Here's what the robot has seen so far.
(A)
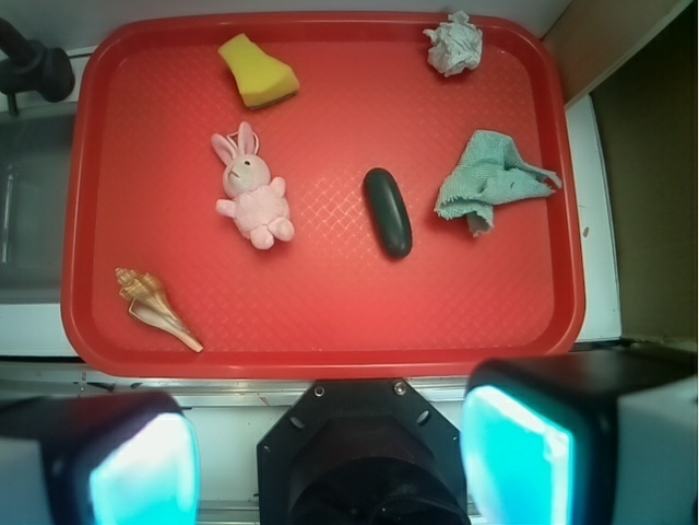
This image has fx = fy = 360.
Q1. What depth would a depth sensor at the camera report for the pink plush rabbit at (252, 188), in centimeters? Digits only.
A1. 25.2

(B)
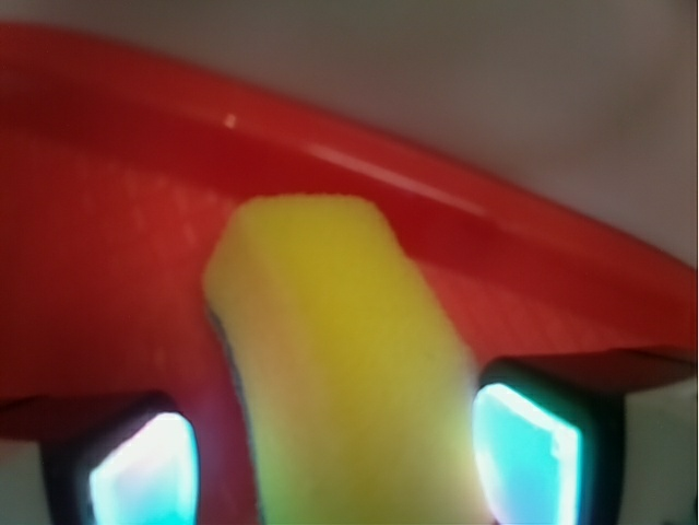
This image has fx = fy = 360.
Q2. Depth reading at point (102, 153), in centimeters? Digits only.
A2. 8.4

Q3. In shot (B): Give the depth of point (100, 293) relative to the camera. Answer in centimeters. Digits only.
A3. 7.7

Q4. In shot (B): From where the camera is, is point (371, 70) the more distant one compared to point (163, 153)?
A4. yes

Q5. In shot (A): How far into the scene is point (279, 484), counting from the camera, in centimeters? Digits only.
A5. 24.9

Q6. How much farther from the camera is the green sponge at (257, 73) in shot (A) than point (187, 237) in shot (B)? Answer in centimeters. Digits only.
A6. 18.7

